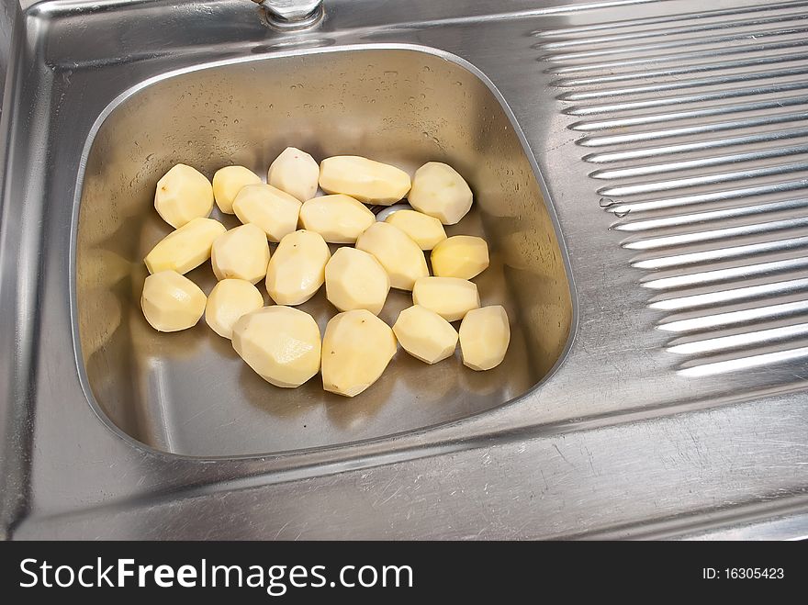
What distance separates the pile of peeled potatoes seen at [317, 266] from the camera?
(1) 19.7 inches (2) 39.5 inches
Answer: 2
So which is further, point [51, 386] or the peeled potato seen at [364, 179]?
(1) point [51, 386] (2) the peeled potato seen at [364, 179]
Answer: 2
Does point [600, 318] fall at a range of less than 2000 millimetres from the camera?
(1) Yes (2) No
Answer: 1
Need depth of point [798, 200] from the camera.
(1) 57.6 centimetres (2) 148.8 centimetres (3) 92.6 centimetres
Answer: 3
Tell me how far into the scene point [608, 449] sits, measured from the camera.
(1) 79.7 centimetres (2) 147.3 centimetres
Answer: 1
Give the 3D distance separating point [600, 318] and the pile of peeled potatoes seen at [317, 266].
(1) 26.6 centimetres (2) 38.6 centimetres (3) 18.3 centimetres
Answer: 1
